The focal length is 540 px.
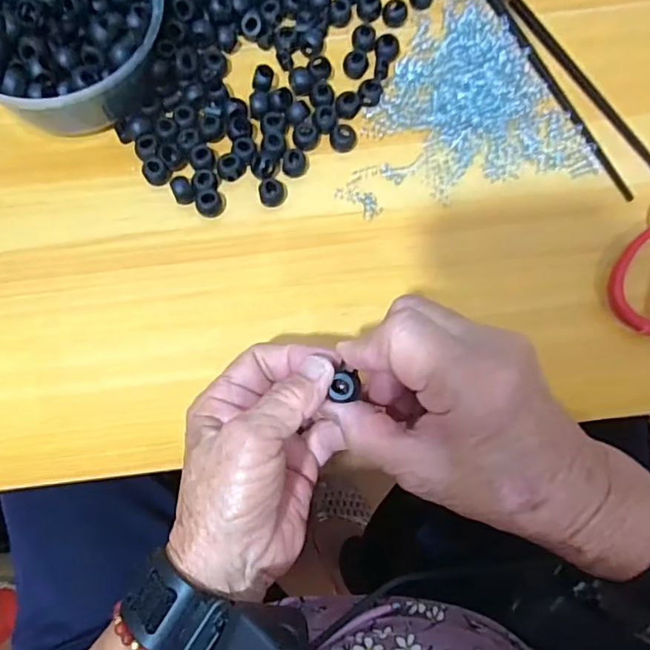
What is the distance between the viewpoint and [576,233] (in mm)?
393

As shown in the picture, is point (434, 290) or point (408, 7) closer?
point (434, 290)

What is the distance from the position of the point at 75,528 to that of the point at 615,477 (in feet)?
1.079

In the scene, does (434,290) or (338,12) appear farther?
(338,12)

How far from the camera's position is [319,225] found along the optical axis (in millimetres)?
379

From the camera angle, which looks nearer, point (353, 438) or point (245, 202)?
point (353, 438)

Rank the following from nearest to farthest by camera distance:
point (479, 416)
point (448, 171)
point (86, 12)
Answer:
1. point (479, 416)
2. point (86, 12)
3. point (448, 171)

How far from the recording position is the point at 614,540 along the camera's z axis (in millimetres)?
235

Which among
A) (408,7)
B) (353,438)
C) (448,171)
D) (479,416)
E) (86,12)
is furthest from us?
(408,7)

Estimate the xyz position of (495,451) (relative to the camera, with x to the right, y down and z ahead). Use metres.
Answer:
(0.068, 0.053, 0.224)

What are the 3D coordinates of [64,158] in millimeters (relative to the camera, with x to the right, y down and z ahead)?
(-184, -115, 377)

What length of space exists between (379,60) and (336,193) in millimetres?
107

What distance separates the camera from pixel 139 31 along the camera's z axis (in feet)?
1.125

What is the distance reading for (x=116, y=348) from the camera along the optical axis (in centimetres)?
33.5

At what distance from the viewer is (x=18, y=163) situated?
0.371 meters

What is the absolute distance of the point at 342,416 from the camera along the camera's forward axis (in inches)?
10.34

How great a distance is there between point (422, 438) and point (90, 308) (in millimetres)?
230

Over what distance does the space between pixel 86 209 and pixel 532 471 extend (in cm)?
31.8

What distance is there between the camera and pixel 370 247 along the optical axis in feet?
1.228

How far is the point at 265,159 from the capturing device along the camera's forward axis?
37.9 centimetres

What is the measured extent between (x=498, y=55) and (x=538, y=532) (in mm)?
332

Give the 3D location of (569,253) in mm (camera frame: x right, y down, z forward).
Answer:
(158, -43, 385)

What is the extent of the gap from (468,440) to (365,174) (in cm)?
22.5
